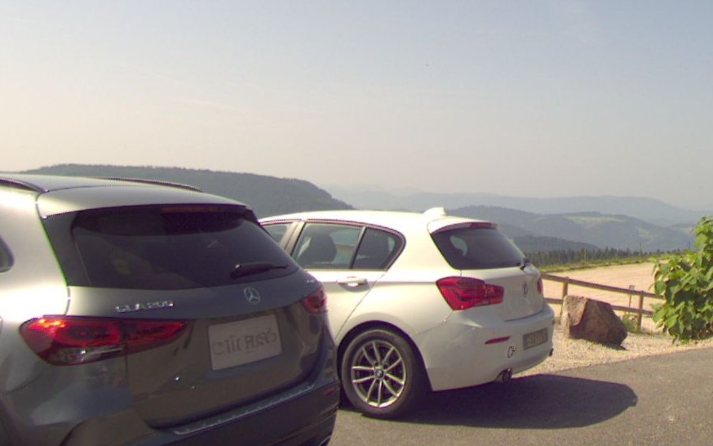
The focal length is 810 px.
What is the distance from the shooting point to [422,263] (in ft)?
18.7

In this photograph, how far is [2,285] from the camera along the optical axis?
328cm

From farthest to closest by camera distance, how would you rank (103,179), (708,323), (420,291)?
(708,323), (420,291), (103,179)

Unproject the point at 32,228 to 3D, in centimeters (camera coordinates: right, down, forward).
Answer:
(-121, 2, 328)

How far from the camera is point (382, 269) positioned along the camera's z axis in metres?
5.81

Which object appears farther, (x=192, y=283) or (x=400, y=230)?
(x=400, y=230)

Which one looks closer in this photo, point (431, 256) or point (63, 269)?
point (63, 269)

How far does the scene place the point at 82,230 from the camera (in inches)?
129

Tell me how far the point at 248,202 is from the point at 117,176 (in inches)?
25.0

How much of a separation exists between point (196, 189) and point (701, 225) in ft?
29.3

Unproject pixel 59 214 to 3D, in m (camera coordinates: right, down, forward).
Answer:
(-1.14, -0.04, 3.37)

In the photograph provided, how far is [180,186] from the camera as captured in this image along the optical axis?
3991mm

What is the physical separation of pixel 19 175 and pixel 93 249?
29.6 inches

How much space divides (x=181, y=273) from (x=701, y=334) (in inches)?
376

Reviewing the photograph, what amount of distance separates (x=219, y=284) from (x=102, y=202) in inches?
22.4

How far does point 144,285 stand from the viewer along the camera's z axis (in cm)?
320

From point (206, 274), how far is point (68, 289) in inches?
20.0

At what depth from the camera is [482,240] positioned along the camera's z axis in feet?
19.3

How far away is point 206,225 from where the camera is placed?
3936 mm

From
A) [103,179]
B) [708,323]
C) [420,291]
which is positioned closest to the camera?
[103,179]

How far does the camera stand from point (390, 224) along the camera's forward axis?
5.90 metres

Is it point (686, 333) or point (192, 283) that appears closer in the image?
point (192, 283)

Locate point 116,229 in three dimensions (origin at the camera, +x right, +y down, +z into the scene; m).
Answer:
(-0.95, 0.02, 3.42)
